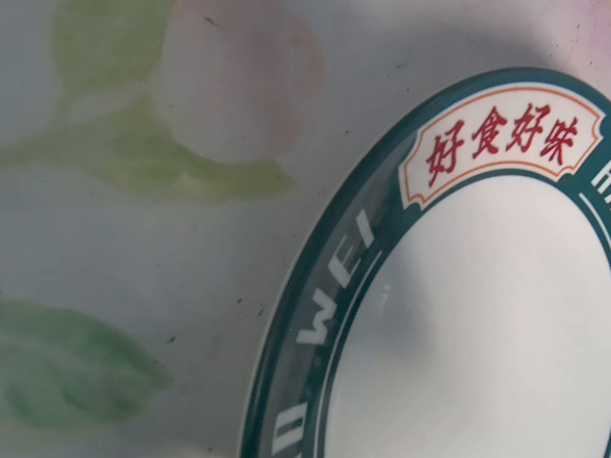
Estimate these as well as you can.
Question: Judging from the image, how far is the spot at pixel (564, 157) from the spot at pixel (240, 331)?
A) 7.3 cm B) 12.4 cm
Answer: B) 12.4 cm

Question: Next: the spot at pixel (581, 433) or the spot at pixel (238, 87), which is closer to the camera?
A) the spot at pixel (238, 87) B) the spot at pixel (581, 433)
Answer: A) the spot at pixel (238, 87)

Question: I want the one farther from the camera, the spot at pixel (11, 69) or the spot at pixel (564, 157).
A) the spot at pixel (11, 69) B) the spot at pixel (564, 157)
Answer: B) the spot at pixel (564, 157)

Question: Need depth of the spot at pixel (275, 188) from the camera.
A) 11.7 cm B) 19.6 cm
Answer: A) 11.7 cm

Question: how far away is the spot at pixel (240, 331) from the camera in this shot
A) 7.3 cm B) 11.3 cm
Answer: B) 11.3 cm

